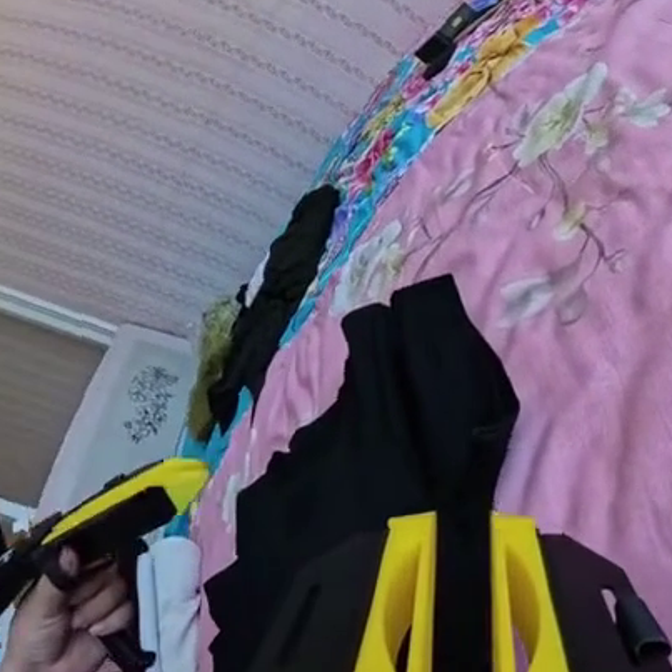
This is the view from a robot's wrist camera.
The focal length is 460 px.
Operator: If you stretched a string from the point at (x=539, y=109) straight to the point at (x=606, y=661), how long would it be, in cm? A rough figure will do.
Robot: 38 cm.
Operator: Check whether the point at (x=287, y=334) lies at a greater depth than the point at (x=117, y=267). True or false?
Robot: False.
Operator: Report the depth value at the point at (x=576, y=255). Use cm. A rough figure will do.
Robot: 22 cm.
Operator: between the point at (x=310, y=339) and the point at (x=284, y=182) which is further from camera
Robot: The point at (x=284, y=182).
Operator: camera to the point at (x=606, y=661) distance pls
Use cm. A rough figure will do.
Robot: 5 cm.
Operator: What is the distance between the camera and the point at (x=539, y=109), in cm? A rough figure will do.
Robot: 33 cm.
